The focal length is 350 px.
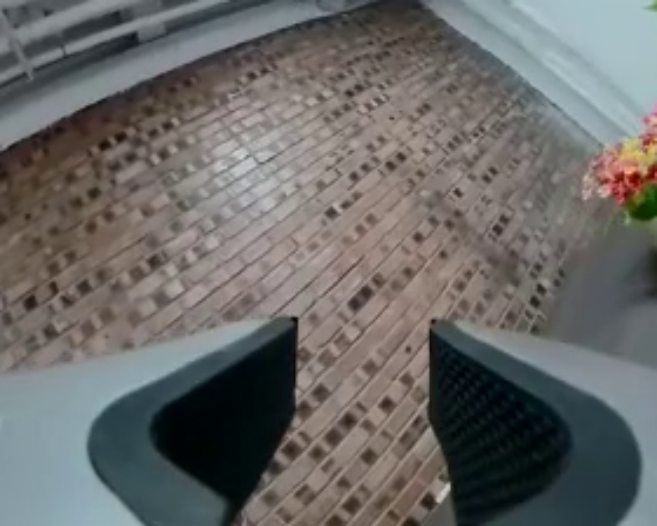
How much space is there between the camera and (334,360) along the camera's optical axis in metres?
1.213

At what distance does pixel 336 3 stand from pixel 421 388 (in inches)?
84.58

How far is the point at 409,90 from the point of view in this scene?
68.11 inches

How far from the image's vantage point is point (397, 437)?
1.158 meters

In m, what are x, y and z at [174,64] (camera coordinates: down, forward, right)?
(-0.918, 1.491, -0.788)

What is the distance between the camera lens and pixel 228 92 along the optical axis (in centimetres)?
149.6

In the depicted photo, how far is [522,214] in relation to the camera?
1.571 metres

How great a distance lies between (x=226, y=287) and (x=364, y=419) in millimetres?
617

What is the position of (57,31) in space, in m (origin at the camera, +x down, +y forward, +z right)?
(-0.815, 1.038, -1.127)

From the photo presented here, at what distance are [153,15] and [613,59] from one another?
2.561 meters

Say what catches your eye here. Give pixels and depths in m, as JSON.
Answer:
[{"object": "brick wall", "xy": [327, 189], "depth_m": 1.425}]

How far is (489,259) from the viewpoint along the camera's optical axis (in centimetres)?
145.3

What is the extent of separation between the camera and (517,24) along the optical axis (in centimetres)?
160.4

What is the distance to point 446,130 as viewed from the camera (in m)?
1.672

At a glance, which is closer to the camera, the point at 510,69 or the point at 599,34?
the point at 599,34

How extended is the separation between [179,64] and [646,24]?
8.445 feet

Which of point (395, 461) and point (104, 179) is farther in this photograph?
point (104, 179)

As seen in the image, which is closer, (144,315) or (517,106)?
(144,315)
